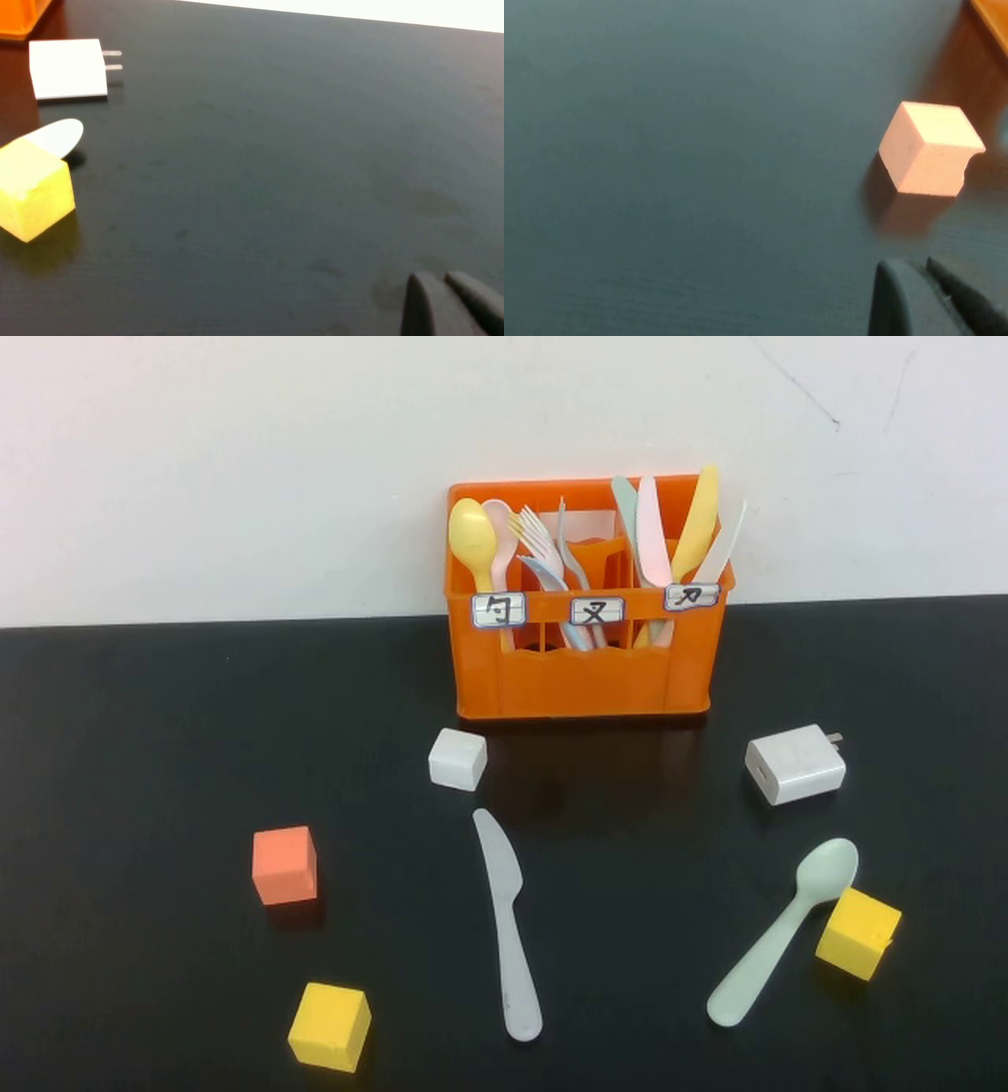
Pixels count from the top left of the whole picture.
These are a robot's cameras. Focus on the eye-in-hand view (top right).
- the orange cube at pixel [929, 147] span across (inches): 2.1
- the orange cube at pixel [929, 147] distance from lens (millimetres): 318
